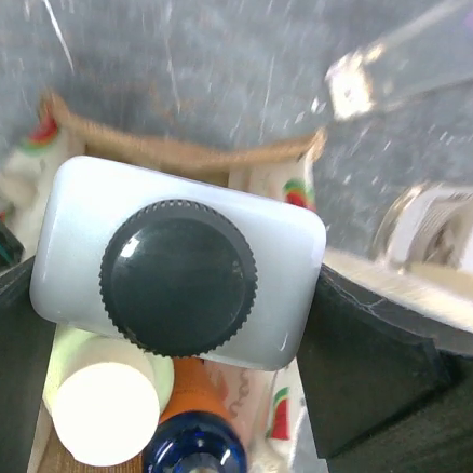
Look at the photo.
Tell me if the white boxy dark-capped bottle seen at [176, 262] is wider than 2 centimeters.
Yes.

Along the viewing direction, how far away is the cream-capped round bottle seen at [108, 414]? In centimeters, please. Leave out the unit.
18.4

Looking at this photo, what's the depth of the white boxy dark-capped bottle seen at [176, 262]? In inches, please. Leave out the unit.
3.9

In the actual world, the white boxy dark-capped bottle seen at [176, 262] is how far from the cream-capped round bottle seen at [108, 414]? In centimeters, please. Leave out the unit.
11.8

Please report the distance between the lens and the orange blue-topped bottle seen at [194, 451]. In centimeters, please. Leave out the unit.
20.7

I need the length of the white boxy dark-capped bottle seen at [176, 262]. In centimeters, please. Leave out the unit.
7.4

